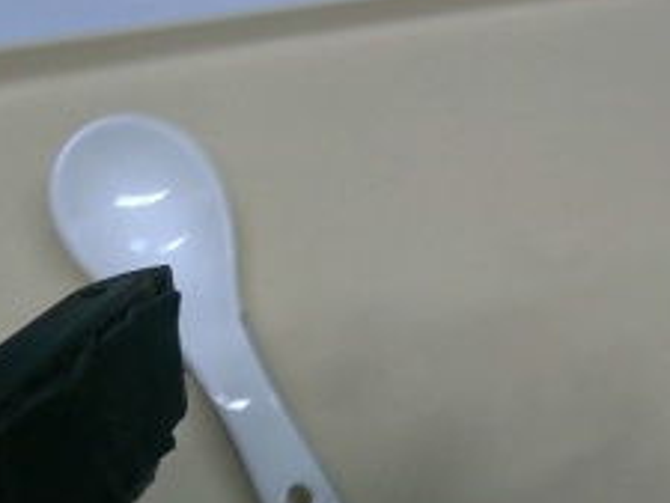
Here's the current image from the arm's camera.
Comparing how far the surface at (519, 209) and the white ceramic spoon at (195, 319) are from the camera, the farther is the surface at (519, 209).
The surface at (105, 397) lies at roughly 75 millimeters from the camera.
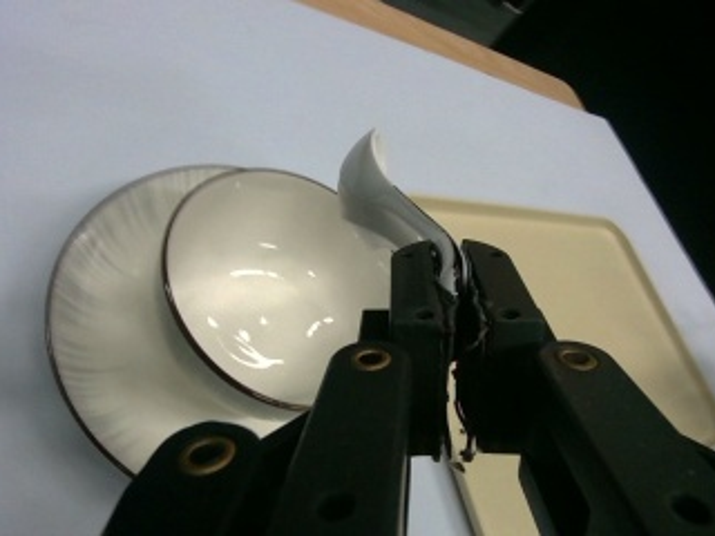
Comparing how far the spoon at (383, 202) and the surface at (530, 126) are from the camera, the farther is the surface at (530, 126).
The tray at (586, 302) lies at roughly 459 millimeters from the camera.
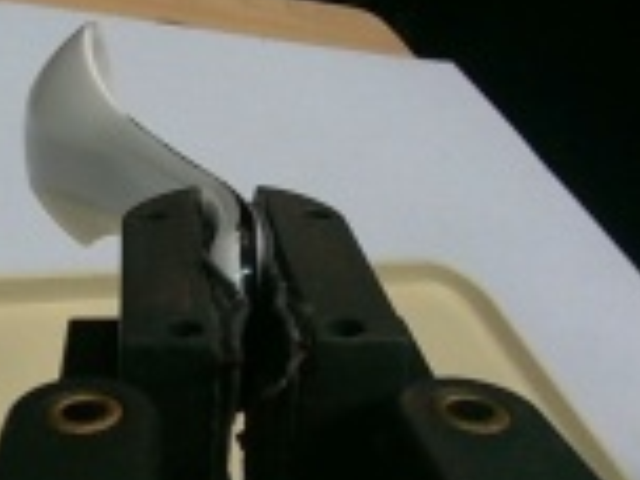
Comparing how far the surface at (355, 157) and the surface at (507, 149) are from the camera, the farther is the surface at (507, 149).
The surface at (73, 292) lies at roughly 371 millimeters from the camera.
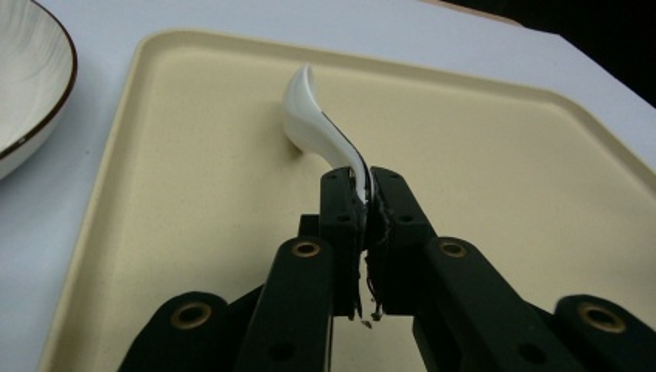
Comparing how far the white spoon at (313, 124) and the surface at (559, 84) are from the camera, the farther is the surface at (559, 84).
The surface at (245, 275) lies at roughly 130 millimeters from the camera.
